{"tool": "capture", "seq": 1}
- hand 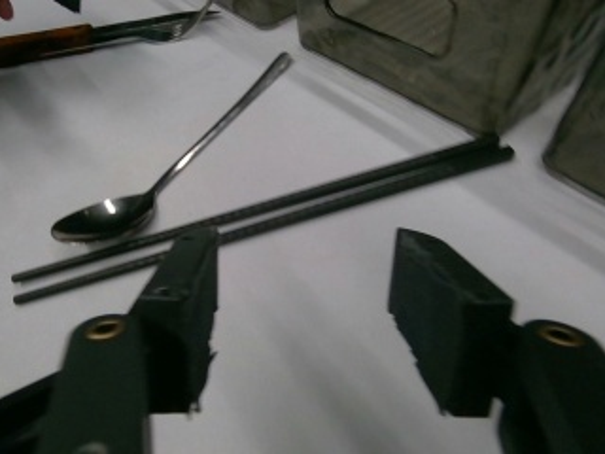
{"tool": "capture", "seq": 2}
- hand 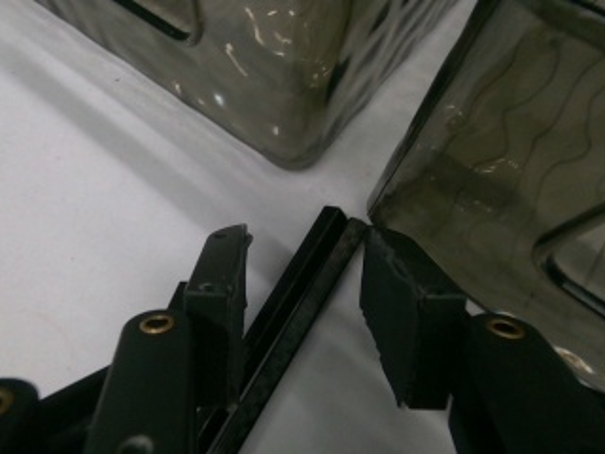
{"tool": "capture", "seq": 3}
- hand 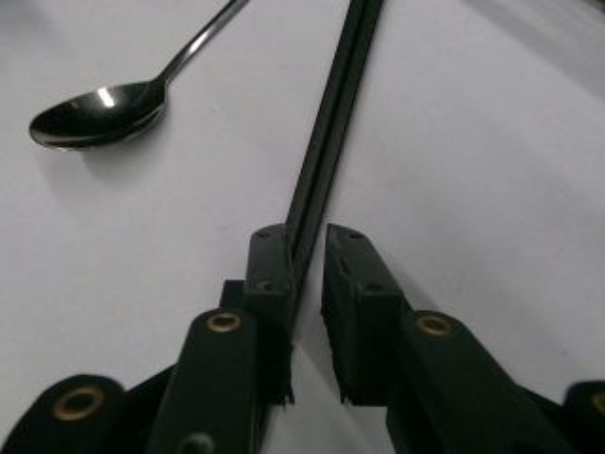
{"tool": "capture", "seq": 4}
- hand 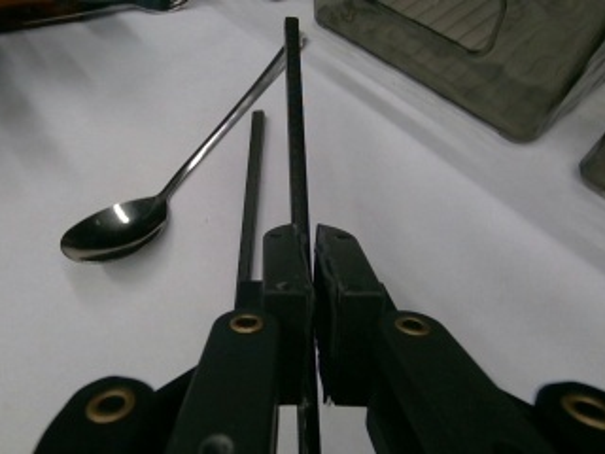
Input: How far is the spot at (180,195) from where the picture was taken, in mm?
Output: 197 mm
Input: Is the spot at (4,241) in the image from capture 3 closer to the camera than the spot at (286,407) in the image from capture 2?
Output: nope
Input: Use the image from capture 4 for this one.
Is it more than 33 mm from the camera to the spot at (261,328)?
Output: yep
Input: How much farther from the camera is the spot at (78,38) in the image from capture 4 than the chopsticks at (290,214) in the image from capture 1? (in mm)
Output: 79 mm
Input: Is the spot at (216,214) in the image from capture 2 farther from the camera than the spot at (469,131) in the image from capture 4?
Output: nope
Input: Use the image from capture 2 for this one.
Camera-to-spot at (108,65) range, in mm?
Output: 138 mm
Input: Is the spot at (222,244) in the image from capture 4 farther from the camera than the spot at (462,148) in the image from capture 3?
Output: yep
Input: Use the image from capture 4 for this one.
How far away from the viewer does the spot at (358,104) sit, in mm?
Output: 220 mm
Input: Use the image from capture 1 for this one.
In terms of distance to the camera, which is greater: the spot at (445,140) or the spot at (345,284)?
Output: the spot at (445,140)
